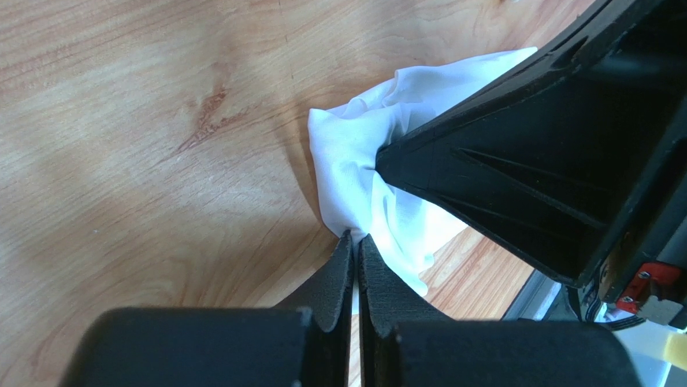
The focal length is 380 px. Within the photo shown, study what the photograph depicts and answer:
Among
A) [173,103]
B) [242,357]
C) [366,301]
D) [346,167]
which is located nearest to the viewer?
[242,357]

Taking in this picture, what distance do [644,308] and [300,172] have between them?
0.108 metres

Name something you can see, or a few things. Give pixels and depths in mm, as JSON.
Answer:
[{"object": "white cloth", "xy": [356, 169], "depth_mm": 141}]

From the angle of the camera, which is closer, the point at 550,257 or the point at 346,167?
the point at 550,257

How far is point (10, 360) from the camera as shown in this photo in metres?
0.094

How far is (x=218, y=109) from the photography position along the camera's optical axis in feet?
0.378

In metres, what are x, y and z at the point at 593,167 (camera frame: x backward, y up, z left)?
(-0.097, 0.007, -0.067)

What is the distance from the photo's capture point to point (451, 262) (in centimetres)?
20.1

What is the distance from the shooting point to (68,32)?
0.299ft

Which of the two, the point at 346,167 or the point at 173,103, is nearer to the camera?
the point at 173,103

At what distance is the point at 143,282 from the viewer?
109 mm

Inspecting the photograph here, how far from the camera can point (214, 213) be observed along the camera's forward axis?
0.119m

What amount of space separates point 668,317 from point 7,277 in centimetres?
16.0

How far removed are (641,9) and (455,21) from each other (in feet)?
0.387

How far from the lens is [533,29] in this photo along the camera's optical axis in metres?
0.220

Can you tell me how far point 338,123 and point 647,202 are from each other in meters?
0.094

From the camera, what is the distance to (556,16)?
23.6cm

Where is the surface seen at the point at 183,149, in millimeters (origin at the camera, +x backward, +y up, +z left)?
(-111, 13, 46)
